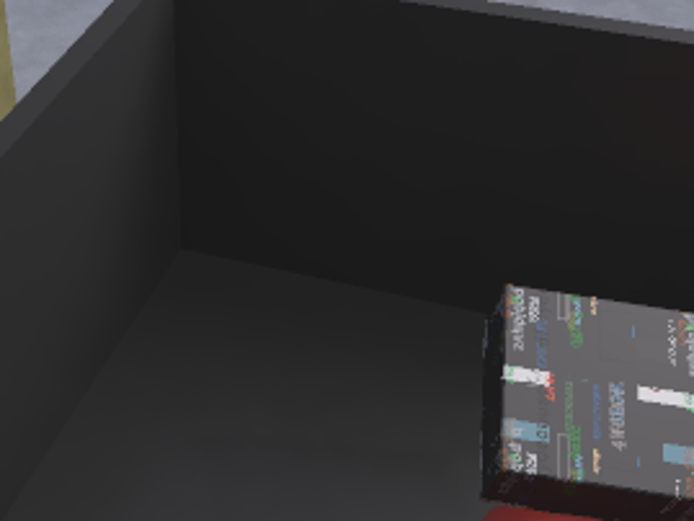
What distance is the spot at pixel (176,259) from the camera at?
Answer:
748 mm
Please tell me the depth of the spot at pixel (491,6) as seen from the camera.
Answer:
633 mm
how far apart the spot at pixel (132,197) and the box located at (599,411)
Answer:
274 mm
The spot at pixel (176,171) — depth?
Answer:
722 mm
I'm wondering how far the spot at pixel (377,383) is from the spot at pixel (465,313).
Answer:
74 mm
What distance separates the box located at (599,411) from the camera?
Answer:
495 mm
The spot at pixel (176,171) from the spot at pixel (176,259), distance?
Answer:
53 mm
